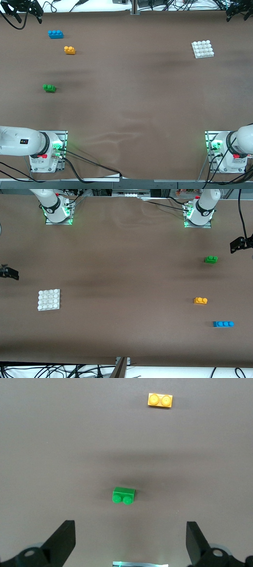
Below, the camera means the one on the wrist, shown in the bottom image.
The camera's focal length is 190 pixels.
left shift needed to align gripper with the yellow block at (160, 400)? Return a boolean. False
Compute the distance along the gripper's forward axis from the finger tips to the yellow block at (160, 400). ~35.7 centimetres.
